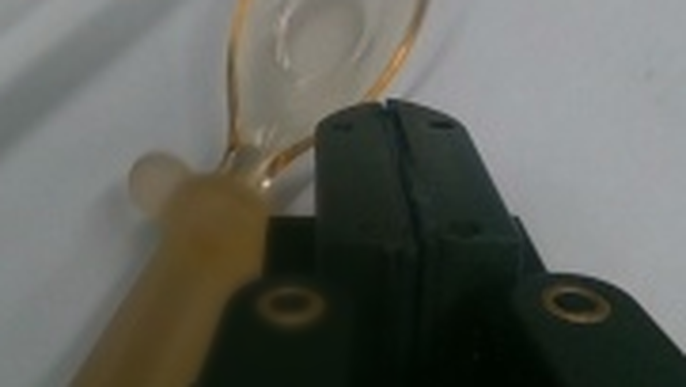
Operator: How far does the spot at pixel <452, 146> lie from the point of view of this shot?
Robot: Roughly 0.093 m.
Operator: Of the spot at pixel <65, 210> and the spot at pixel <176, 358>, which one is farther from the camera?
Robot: My answer is the spot at pixel <65, 210>.
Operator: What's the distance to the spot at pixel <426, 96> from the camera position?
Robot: Roughly 0.132 m from the viewpoint.
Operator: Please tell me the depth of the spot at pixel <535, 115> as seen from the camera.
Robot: It's roughly 0.132 m from the lens.
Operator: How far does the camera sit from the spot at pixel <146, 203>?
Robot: Somewhere near 0.122 m.
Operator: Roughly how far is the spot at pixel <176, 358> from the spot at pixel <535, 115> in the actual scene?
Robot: About 0.071 m apart.
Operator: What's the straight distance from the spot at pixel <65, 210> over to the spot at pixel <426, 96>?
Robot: Approximately 0.058 m.
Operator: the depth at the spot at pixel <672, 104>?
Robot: Maybe 0.135 m.
